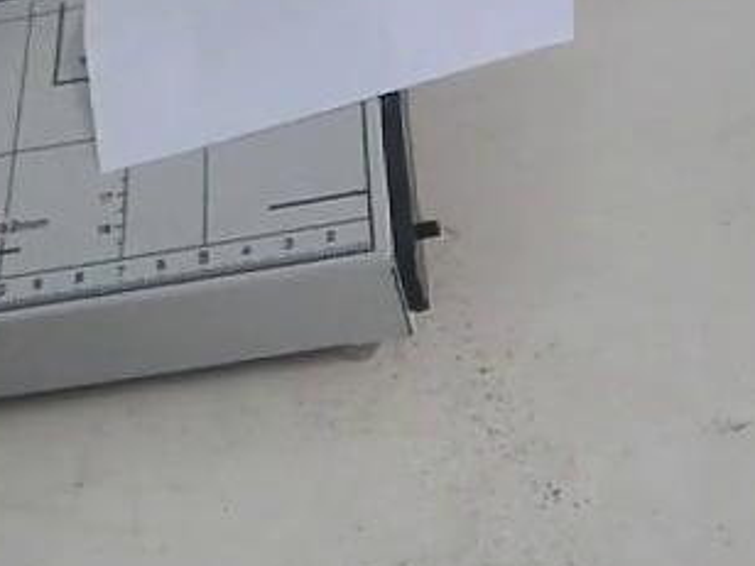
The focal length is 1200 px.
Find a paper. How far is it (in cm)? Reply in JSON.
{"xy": [204, 57], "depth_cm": 31.5}
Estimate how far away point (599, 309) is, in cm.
30.2
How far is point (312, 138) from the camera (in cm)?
29.5
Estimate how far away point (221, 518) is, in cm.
29.1
